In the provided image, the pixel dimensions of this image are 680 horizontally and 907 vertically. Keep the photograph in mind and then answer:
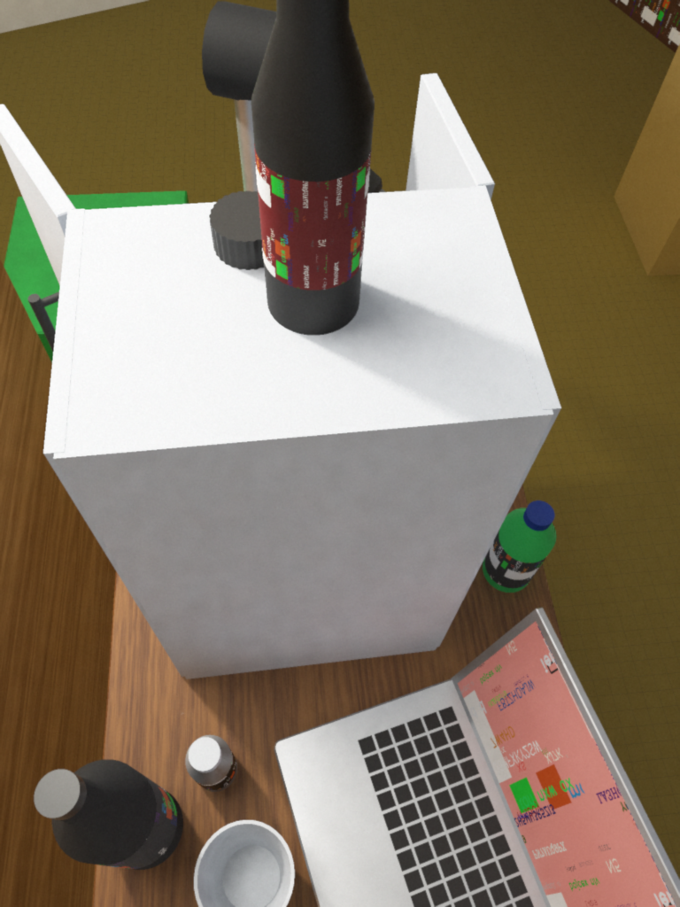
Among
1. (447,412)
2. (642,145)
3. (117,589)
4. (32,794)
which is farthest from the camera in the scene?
(642,145)

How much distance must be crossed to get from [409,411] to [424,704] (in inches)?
19.18

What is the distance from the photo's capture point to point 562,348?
2.192m

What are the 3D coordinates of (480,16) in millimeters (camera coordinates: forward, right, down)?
(3146, 610, -1899)

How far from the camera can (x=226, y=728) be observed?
796 millimetres

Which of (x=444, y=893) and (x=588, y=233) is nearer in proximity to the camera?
(x=444, y=893)

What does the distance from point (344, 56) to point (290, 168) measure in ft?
0.182

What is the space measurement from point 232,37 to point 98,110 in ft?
8.110

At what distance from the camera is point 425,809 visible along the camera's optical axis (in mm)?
749

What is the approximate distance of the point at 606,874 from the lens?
625 millimetres

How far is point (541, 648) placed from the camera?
26.32 inches

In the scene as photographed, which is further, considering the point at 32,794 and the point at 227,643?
the point at 32,794

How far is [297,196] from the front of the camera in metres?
0.364

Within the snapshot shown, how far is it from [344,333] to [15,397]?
0.790 meters

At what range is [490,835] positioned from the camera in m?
0.738

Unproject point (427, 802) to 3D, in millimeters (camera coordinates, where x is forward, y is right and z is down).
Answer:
(752, 91, 363)

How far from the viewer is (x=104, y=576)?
4.999 feet
